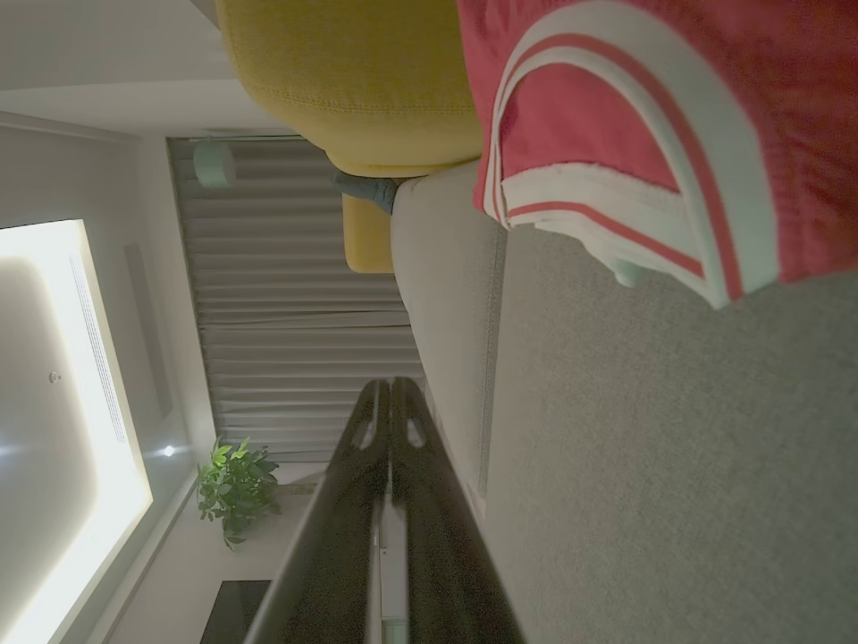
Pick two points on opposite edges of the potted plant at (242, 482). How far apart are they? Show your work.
Actual size ≈ 74.5 cm
Opposite edges: (201, 515), (269, 461)
Apparent size = sqrt((269 - 201)^2 + (515 - 461)^2) = 87 px
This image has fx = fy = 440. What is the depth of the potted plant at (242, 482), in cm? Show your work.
Distance = focal length * actual size / apparent size = 440 * 74.5 / 87 = 376.8 cm
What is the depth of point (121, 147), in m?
3.201
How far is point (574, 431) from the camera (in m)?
0.251
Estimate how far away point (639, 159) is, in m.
0.124
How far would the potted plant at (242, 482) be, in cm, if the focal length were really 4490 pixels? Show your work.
Distance = focal length * actual size / apparent size = 4490 * 74.5 / 87 = 3844.9 cm
